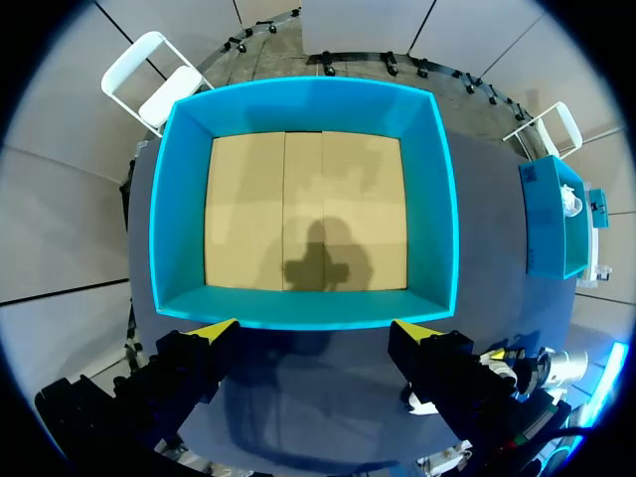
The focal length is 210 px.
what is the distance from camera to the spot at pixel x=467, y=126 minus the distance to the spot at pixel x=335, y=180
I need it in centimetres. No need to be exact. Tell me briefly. The gap is 80 cm.
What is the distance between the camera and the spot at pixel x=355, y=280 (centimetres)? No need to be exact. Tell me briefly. Around 34 cm.
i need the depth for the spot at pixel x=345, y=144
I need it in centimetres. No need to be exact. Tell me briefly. The spot at pixel x=345, y=144 sits about 34 cm away.
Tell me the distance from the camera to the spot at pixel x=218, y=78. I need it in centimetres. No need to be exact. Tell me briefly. That's 110 cm.
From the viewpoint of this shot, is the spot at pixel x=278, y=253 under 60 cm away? Yes.
